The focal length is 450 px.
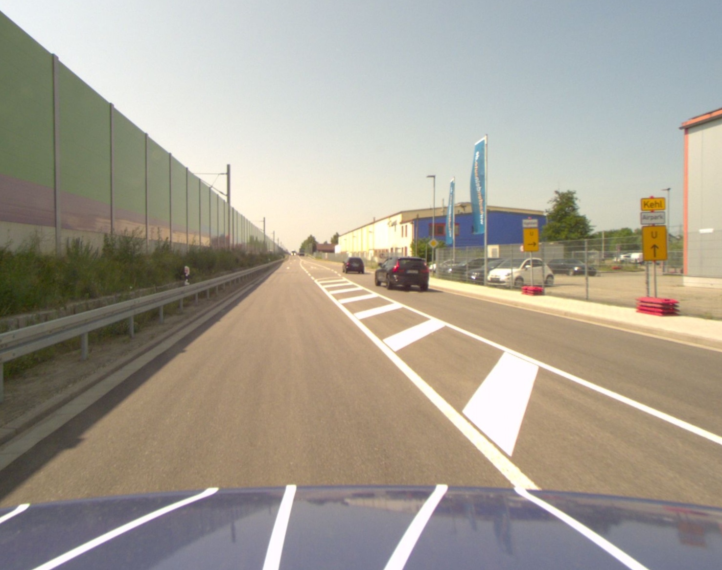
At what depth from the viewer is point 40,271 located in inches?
316

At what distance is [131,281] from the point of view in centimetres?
1329

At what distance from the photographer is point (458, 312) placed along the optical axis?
14.4 metres

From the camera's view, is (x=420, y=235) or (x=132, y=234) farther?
(x=420, y=235)

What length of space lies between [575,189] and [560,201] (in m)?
2.22

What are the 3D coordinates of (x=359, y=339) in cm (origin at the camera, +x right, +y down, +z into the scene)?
(-14, 106, 892)

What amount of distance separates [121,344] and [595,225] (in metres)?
60.9

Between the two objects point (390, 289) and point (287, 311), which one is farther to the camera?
point (390, 289)

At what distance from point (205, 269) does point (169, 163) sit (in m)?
5.70

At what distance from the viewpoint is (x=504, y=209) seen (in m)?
70.8

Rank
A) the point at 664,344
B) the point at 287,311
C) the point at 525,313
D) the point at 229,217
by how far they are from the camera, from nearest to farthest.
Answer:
the point at 664,344 < the point at 287,311 < the point at 525,313 < the point at 229,217

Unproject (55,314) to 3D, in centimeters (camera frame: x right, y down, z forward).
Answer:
(-589, 59, 774)

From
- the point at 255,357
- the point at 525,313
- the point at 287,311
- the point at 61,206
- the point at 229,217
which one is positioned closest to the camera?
the point at 255,357

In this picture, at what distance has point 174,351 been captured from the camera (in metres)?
7.84

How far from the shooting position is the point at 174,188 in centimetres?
2198

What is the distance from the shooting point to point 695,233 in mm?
22512

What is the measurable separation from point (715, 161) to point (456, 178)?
1697 centimetres

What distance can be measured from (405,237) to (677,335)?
56.3 meters

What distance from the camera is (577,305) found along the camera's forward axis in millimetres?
15993

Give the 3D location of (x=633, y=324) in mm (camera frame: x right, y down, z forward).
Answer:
(6258, 903, 11860)

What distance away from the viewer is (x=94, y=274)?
11.5m

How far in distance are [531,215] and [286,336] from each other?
60.1 meters

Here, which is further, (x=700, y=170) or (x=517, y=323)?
(x=700, y=170)
